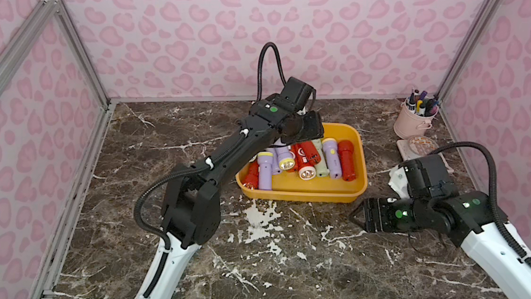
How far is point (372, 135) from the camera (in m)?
1.130
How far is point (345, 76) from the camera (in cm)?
120.6
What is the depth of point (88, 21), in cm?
103.4
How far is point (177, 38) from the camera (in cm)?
108.7
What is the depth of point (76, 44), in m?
1.057
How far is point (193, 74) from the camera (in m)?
1.194
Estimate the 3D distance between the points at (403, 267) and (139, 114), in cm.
90.9
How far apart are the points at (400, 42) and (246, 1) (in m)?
0.498
